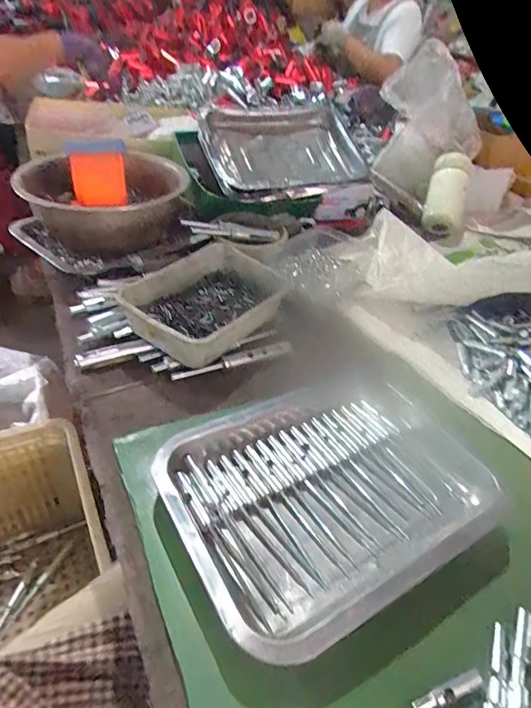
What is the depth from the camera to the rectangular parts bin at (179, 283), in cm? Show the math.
Edge pixels: (139, 336), (272, 270)
Actual size across the view ≈ 17.4 cm
Apparent size = √((272 - 139)² + (336 - 270)²) = 148 px
Focal length ≈ 450 px
Depth = focal length × actual size / apparent size = 450 × 17.4 / 148 = 52.9 cm
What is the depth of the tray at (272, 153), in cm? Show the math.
Edge pixels: (204, 153), (355, 144)
Actual size across the view ≈ 25.0 cm
Apparent size = √((355 - 204)² + (153 - 144)²) = 151 px
Depth = focal length × actual size / apparent size = 450 × 25.0 / 151 = 74.5 cm
